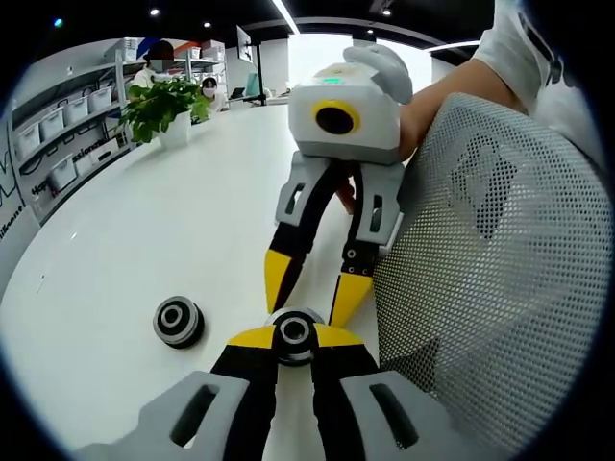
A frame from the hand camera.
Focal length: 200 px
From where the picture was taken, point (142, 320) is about 0.136 m away.
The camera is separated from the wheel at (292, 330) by 0.129 m.
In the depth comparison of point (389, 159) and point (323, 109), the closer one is point (323, 109).
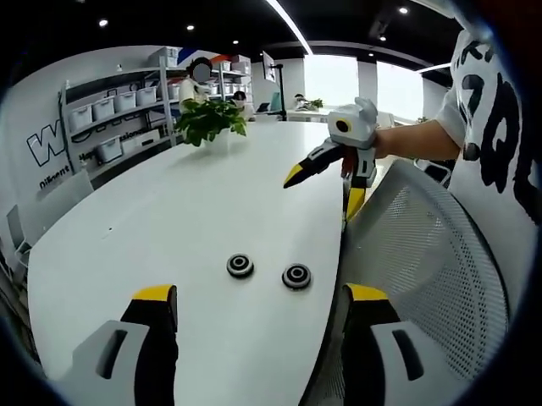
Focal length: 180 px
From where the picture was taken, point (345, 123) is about 0.238 m away.
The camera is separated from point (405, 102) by 3.159 m.
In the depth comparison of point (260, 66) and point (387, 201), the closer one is point (387, 201).
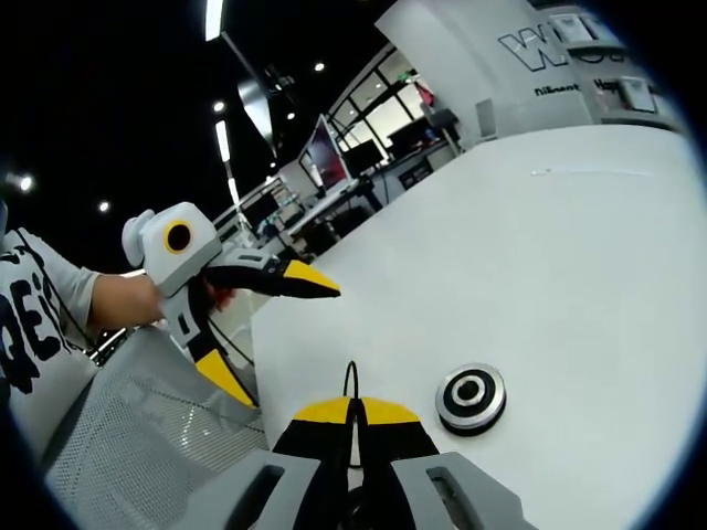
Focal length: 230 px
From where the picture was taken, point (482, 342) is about 0.153 m away.
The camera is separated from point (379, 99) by 2.665 m.
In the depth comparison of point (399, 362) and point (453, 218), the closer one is point (399, 362).
